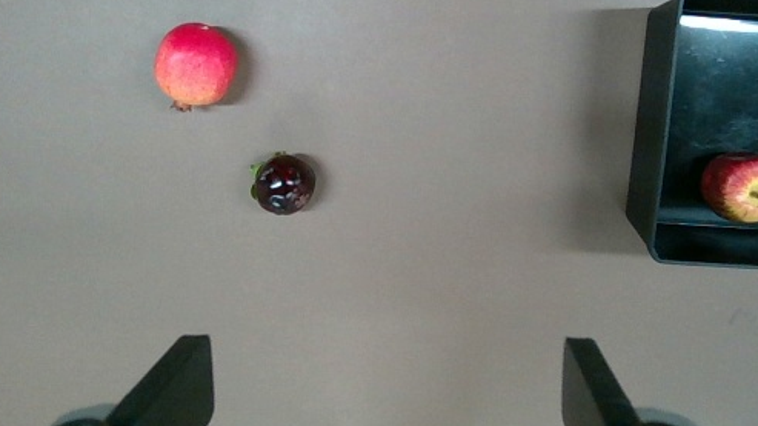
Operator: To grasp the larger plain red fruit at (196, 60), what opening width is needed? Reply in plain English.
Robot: 7.3 cm wide.
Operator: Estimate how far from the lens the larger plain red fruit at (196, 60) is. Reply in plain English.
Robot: Its depth is about 54.7 cm.
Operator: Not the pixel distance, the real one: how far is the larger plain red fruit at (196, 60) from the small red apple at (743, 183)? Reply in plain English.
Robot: Approximately 52.3 cm.
